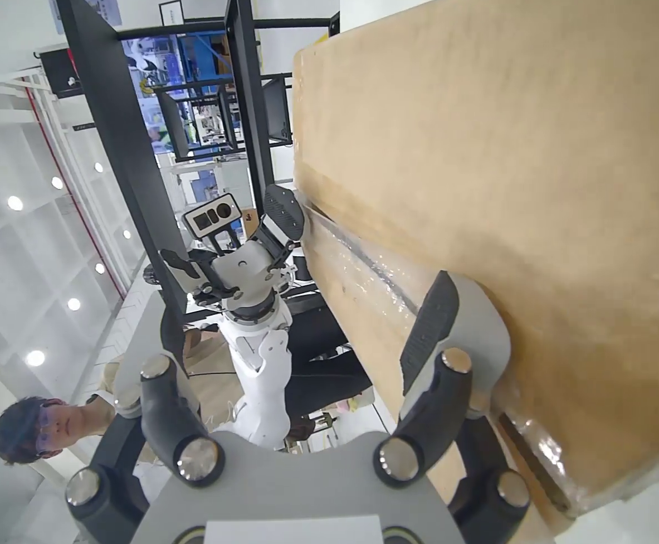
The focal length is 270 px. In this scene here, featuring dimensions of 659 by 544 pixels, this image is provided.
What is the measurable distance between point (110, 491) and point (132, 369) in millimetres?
29

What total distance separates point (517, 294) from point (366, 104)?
126 mm

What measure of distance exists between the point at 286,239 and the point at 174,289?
24.48 inches

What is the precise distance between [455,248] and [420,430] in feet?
0.262

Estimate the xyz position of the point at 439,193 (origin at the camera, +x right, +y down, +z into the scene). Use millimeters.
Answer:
(49, -34, 122)

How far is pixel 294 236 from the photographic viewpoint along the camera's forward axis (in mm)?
259

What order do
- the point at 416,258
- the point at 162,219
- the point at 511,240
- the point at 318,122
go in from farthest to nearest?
the point at 162,219
the point at 318,122
the point at 416,258
the point at 511,240

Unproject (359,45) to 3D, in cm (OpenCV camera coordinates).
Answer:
(1.7, -12.7, 14.3)

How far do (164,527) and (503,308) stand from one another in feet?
0.392

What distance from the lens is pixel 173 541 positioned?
5.2 centimetres

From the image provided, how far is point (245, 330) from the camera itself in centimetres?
35.1

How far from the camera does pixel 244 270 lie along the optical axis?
0.268 metres

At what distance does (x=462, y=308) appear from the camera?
83mm

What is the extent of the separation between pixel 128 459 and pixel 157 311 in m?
0.042

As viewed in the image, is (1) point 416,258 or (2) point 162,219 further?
(2) point 162,219

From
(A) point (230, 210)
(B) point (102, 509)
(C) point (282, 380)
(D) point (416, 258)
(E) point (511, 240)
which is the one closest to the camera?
(B) point (102, 509)

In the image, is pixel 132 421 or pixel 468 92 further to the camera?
pixel 468 92

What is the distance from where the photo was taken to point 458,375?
0.235ft

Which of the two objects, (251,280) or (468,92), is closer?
(468,92)

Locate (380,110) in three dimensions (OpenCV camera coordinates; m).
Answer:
(0.028, -0.087, 0.143)

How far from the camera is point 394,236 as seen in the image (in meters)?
0.159

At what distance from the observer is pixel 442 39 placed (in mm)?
100

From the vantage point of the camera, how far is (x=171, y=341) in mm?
84
